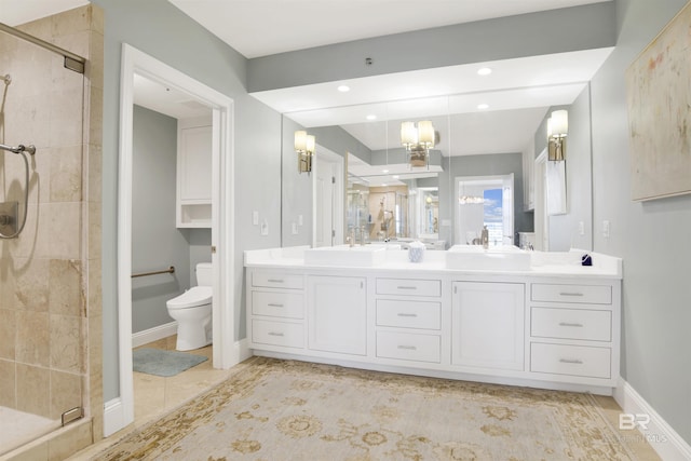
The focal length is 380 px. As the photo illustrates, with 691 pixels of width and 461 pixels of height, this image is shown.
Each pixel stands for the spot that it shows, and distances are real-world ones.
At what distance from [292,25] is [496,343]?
2.60 m

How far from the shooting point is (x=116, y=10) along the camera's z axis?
2.05 m

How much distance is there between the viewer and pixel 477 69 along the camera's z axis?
268 centimetres

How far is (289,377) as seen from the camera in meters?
2.80

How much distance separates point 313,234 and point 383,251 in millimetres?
790

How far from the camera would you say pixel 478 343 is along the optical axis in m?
2.62

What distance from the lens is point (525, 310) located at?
253 cm

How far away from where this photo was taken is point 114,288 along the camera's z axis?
6.74 ft

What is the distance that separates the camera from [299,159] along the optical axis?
3.71 meters

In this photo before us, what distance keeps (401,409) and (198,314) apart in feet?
6.81

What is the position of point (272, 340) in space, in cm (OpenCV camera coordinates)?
(-59, 90, 313)

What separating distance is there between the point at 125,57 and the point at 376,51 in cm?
164

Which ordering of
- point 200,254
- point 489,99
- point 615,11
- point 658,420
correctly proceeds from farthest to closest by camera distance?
1. point 200,254
2. point 489,99
3. point 615,11
4. point 658,420

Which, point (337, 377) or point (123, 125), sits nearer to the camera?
point (123, 125)

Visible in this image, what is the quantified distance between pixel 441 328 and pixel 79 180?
7.68 feet

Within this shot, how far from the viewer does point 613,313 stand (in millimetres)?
2379

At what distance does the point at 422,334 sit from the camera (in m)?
2.73

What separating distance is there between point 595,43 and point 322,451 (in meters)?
2.81

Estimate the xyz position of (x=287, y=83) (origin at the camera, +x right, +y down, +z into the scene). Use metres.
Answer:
(-0.46, -1.17, 3.06)

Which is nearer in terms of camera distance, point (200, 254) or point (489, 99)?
point (489, 99)

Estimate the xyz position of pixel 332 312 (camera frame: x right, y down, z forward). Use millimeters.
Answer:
(-104, 630, 2947)

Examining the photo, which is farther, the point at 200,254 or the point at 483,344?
the point at 200,254

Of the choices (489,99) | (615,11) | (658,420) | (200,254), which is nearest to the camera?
(658,420)
